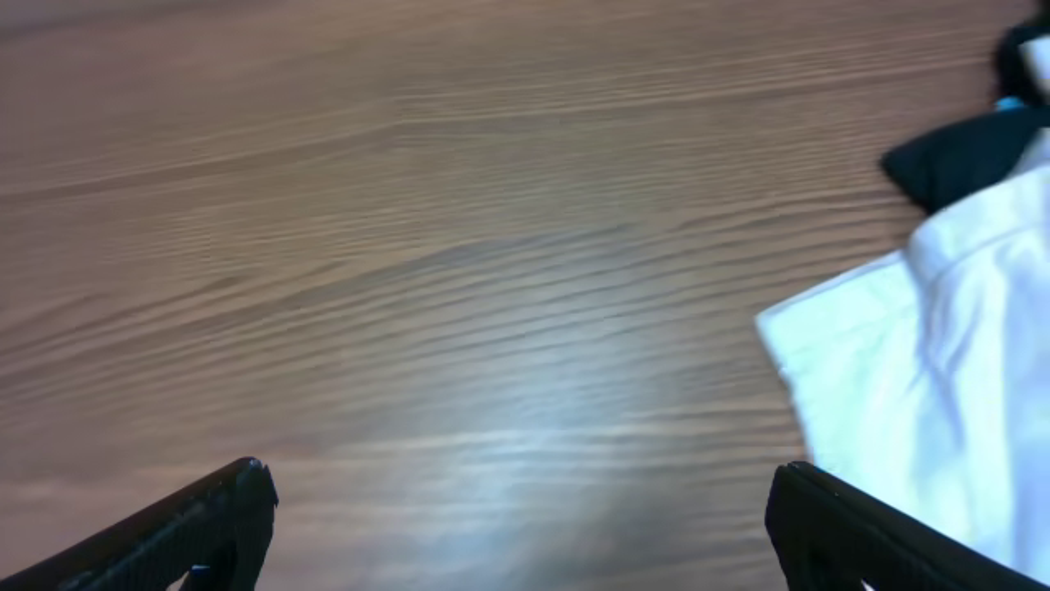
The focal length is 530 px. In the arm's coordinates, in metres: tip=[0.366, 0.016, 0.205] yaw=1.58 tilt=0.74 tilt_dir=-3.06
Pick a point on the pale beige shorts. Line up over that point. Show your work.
Pale beige shorts: at (935, 378)
Going straight down, the gripper lands at: (546, 472)
Gap right in the picture ≈ 0.213 m
Gap up in the picture ≈ 0.049 m
Picture right, in the arm's axes = (cos(yaw), sin(yaw)) = (cos(1.58), sin(1.58)) = (-0.009, 1.000)
Picture up, in the arm's axes = (-sin(yaw), cos(yaw)) = (-1.000, -0.009)
Move = gap right × picture right + gap up × picture up = 0.213 × (-0.009, 1.000) + 0.049 × (-1.000, -0.009) = (-0.051, 0.213) m
New position = tip + move = (0.366, 0.016) + (-0.051, 0.213) = (0.315, 0.229) m
Length of the move = √((-0.051)² + 0.213²) = 0.219 m
Lined up before moving (within 0.02 m)? 0.219 ≥ 0.02, so no
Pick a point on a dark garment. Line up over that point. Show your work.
Dark garment: at (962, 156)
Going straight down, the gripper lands at: (546, 472)
Gap right in the picture ≈ 0.250 m
Gap up in the picture ≈ 0.179 m
Picture right, in the arm's axes = (cos(yaw), sin(yaw)) = (cos(1.58), sin(1.58)) = (-0.009, 1.000)
Picture up, in the arm's axes = (-sin(yaw), cos(yaw)) = (-1.000, -0.009)
Move = gap right × picture right + gap up × picture up = 0.250 × (-0.009, 1.000) + 0.179 × (-1.000, -0.009) = (-0.181, 0.248) m
New position = tip + move = (0.366, 0.016) + (-0.181, 0.248) = (0.185, 0.264) m
Length of the move = √((-0.181)² + 0.248²) = 0.307 m
Lined up before moving (within 0.02 m)? 0.307 ≥ 0.02, so no
